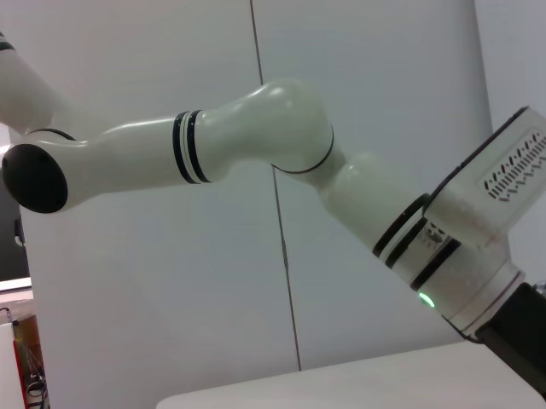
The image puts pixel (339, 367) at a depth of 84 cm.
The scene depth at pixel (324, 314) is 85 cm.
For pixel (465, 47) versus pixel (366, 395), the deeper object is pixel (465, 47).
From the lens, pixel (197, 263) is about 82 cm away.
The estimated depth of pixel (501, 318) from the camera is 35 cm.
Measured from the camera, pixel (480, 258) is 36 cm away.
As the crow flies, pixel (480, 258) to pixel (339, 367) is 53 cm.
